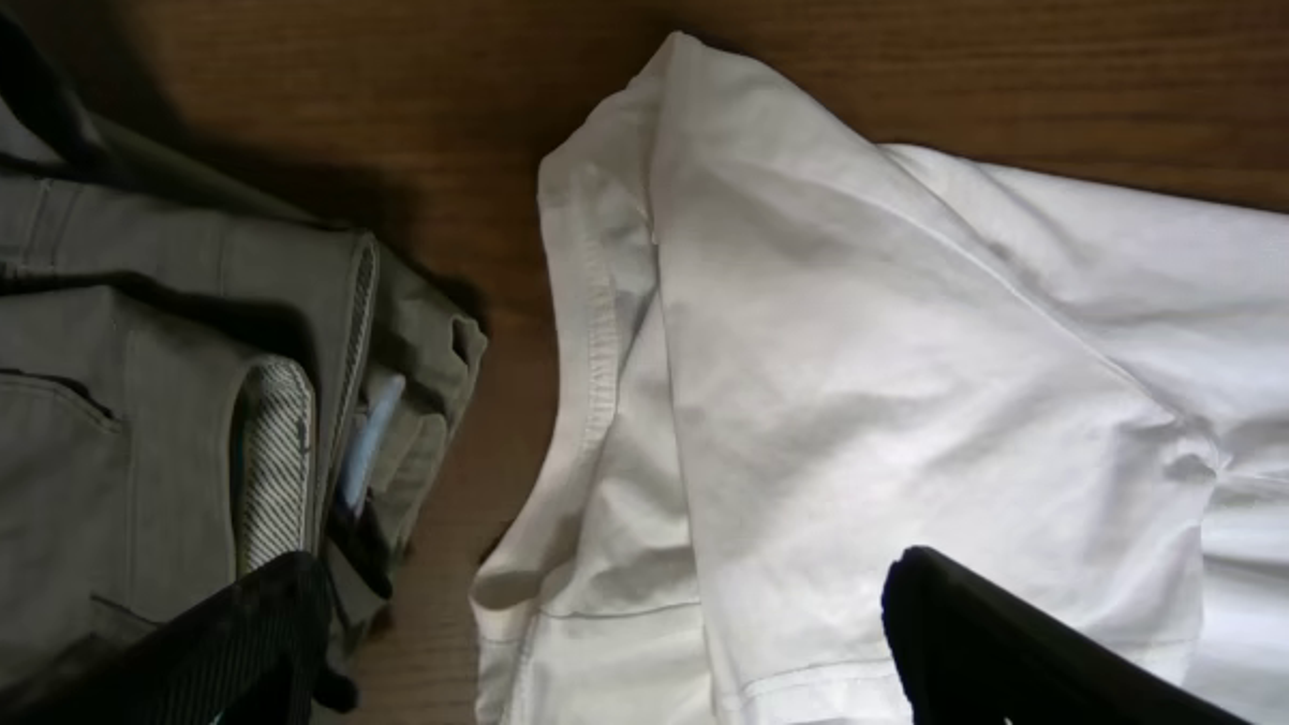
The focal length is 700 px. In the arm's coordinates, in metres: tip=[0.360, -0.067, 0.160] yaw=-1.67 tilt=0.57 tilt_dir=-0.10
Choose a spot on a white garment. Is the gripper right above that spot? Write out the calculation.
White garment: at (914, 348)
Going straight down, the gripper lands at: (605, 478)
Offset right in the picture ≈ 0.111 m
Offset up in the picture ≈ 0.048 m
Picture right, in the arm's axes = (cos(yaw), sin(yaw)) = (cos(-1.67), sin(-1.67)) = (-0.099, -0.995)
Picture up, in the arm's axes = (-sin(yaw), cos(yaw)) = (0.995, -0.099)
Move = offset right × picture right + offset up × picture up = 0.111 × (-0.099, -0.995) + 0.048 × (0.995, -0.099) = (0.037, -0.115) m
Goal = tip + move = (0.360, -0.067) + (0.037, -0.115) = (0.397, -0.182) m
Distance to move = √(0.037² + (-0.115)²) = 0.121 m
Lined up (within 0.02 m)? 0.121 ≥ 0.02, so no
